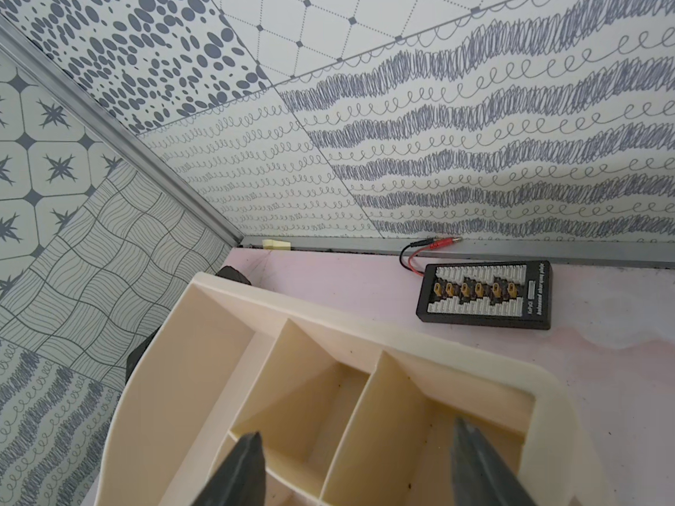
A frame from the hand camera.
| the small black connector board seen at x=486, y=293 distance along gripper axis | 11.5 inches |
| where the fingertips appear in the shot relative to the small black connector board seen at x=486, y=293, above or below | below |
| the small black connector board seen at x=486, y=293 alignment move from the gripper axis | 5.6 inches right, then 6.3 inches down |
